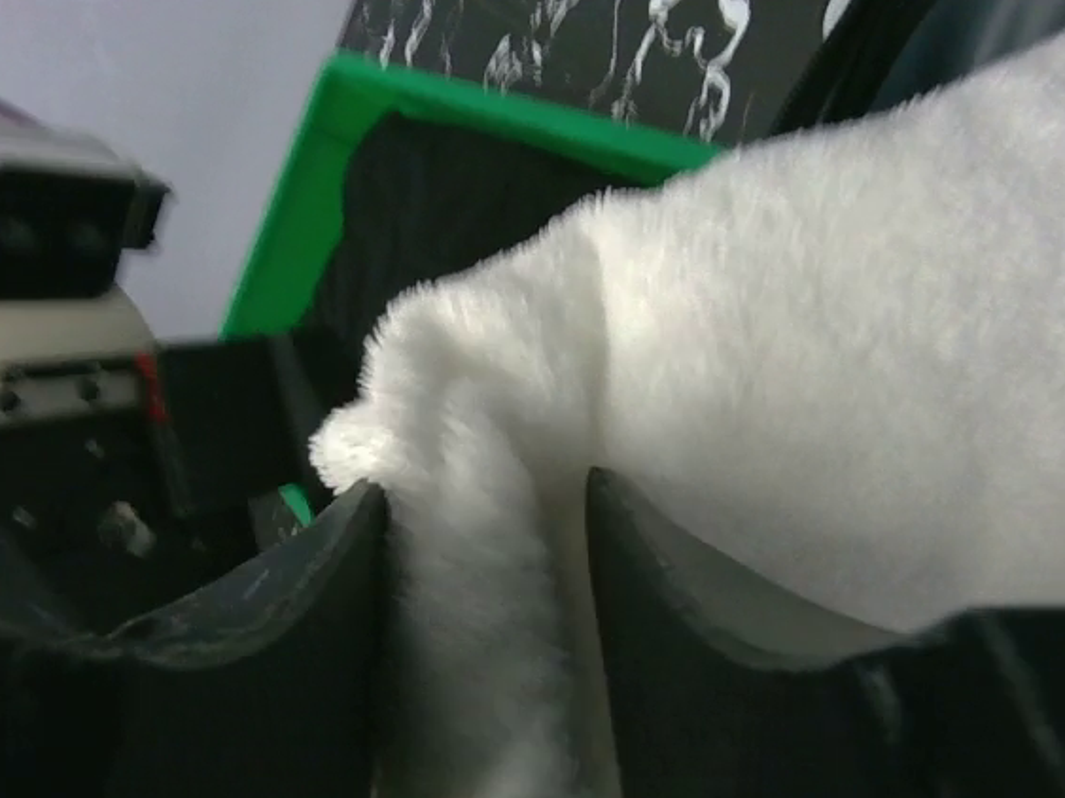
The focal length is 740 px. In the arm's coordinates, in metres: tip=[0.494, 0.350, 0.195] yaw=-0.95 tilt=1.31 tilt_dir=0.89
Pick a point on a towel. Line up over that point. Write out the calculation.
Towel: at (823, 341)
Where the gripper would land: (488, 488)
Offset right in the image ~ 0.059 m
Offset up in the image ~ 0.023 m
Image right, in the arm's axes = (cos(yaw), sin(yaw)) = (cos(-0.95), sin(-0.95)) = (0.582, -0.813)
Image up, in the arm's axes = (-sin(yaw), cos(yaw)) = (0.813, 0.582)
Move = offset right * image right + offset up * image up = 0.059 * (0.582, -0.813) + 0.023 * (0.813, 0.582) = (0.053, -0.035) m
New position = tip + move = (0.494, 0.350) + (0.053, -0.035) = (0.547, 0.315) m
Length of the move = sqrt(0.053**2 + (-0.035)**2) = 0.064 m
Lined up to begin with (within 0.02 m)? 0.064 >= 0.02, so no
